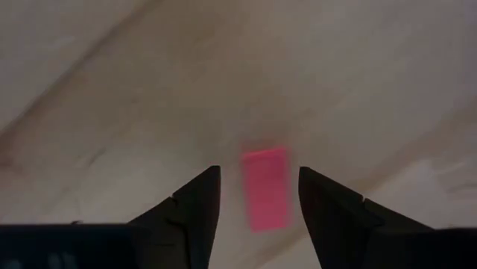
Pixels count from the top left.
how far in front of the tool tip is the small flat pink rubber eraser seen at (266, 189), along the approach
0.014 m

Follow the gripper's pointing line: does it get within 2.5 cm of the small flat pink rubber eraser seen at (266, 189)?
Yes

